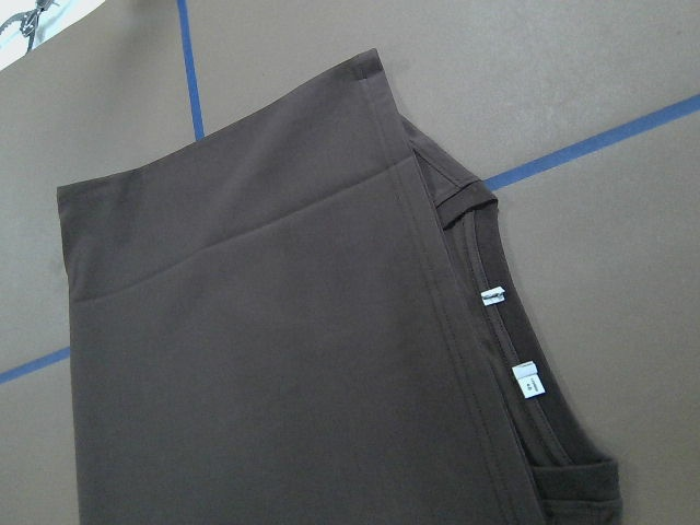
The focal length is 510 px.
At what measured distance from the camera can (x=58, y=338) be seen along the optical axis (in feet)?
1.503

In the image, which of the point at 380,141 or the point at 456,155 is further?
the point at 380,141

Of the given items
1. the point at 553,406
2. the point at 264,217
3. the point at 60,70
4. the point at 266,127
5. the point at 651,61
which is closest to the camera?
the point at 553,406

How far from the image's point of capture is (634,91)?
32.5cm

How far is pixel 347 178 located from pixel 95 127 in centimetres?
30.7

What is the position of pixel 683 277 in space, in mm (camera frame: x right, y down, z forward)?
(187, 9, 284)

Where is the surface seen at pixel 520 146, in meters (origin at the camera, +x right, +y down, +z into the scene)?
(0.115, -0.078, 0.344)

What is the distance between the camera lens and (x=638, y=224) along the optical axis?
0.301 meters

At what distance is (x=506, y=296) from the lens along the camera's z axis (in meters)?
0.317

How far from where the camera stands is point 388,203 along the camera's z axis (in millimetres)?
368

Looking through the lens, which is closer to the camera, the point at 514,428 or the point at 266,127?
the point at 514,428

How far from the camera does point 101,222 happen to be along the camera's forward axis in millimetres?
478

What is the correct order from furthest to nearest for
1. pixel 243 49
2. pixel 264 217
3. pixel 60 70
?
1. pixel 60 70
2. pixel 243 49
3. pixel 264 217

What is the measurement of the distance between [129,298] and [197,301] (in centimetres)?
7.3

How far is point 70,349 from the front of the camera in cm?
44.7

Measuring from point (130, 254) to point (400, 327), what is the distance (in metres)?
0.262

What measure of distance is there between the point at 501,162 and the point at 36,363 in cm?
43.6

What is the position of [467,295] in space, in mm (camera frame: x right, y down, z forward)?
(75, 23, 327)

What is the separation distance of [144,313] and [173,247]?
0.197ft

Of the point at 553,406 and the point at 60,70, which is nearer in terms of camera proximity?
the point at 553,406

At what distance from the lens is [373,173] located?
1.249ft

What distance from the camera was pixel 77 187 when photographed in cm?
49.9

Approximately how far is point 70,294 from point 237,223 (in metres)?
0.183
